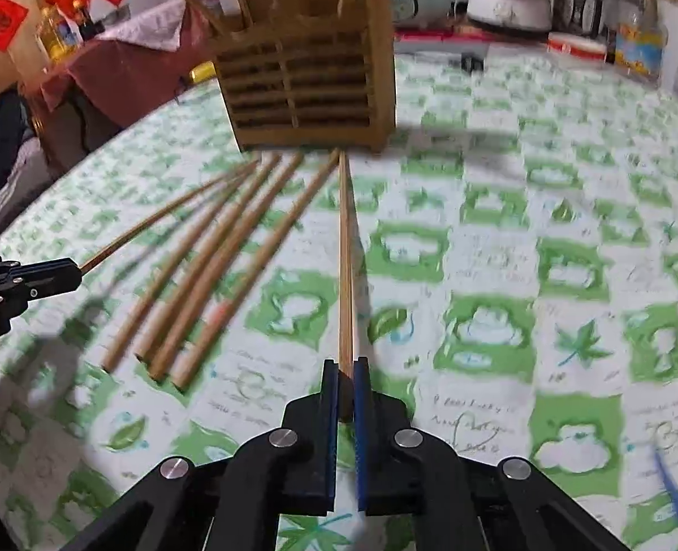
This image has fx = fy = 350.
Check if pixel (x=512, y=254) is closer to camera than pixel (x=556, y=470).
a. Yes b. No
b. No
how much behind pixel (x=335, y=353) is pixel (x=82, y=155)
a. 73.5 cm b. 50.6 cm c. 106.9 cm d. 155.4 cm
d. 155.4 cm
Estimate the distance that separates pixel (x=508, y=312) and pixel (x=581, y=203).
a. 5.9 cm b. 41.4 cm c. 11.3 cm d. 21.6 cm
c. 11.3 cm
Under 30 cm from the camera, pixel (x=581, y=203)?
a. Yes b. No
a. Yes
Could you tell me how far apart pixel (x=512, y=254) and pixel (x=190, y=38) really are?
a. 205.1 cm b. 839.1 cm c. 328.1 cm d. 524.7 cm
a. 205.1 cm
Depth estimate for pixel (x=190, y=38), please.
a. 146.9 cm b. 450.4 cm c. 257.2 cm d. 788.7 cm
a. 146.9 cm
